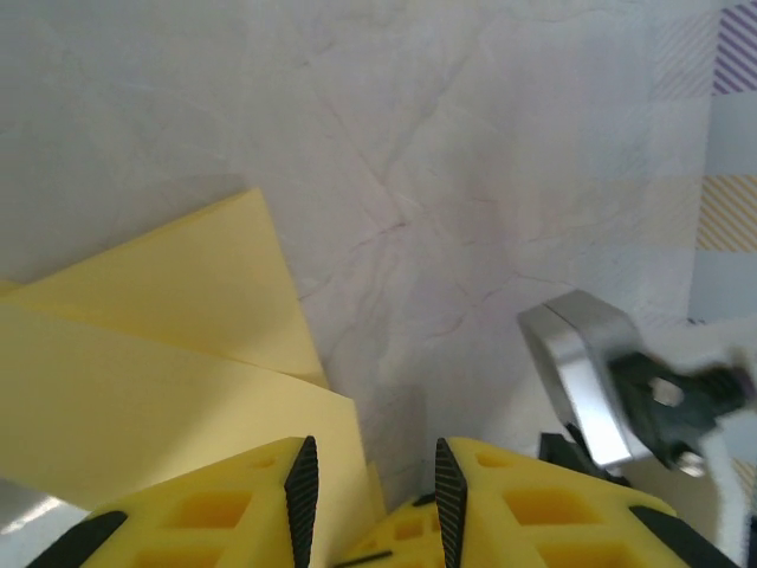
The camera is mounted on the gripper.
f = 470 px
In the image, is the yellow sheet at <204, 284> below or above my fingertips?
Above
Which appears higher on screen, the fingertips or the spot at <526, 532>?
The fingertips
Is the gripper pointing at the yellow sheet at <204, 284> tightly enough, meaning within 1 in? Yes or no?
No
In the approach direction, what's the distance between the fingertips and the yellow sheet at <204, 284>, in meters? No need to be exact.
0.03
